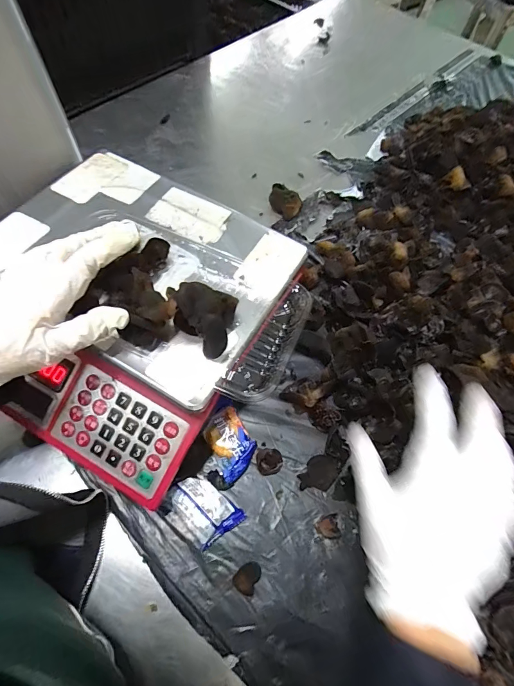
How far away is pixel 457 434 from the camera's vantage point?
0.28m

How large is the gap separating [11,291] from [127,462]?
17.6 cm

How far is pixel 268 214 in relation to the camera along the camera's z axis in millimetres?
571

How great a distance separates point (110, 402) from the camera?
349 mm

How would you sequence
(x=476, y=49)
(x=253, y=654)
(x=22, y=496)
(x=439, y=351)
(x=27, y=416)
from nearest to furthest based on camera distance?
(x=22, y=496)
(x=253, y=654)
(x=27, y=416)
(x=439, y=351)
(x=476, y=49)

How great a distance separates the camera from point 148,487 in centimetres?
33.7

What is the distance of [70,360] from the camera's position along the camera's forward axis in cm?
35.7

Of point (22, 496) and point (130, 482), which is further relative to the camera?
point (130, 482)

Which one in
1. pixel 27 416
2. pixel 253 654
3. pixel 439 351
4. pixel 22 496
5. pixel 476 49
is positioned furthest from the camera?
pixel 476 49

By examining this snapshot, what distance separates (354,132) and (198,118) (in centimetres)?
29.1

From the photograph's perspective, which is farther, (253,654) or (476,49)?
(476,49)

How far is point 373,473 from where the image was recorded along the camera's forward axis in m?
0.29

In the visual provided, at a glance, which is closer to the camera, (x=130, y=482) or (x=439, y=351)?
(x=130, y=482)

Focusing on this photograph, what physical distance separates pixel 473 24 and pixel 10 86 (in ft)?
7.86

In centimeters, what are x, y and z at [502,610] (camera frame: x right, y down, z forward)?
(22.0, 24.0, 32.9)

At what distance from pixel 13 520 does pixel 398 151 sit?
74.9 cm

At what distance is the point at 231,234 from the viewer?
40.6 centimetres

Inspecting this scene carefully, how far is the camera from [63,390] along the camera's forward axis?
1.171ft

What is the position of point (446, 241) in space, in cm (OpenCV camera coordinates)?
(29.6, -15.9, 57.1)

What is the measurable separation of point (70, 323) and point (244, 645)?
1.035 ft

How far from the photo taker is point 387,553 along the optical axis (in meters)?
0.26

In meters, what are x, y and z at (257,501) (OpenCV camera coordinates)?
(0.001, 0.163, 0.377)

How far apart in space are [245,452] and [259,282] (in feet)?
0.58
